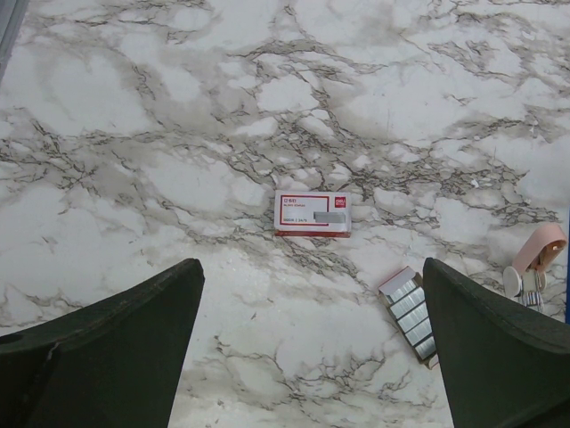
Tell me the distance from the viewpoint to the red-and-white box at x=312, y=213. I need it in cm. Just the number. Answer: 33.9
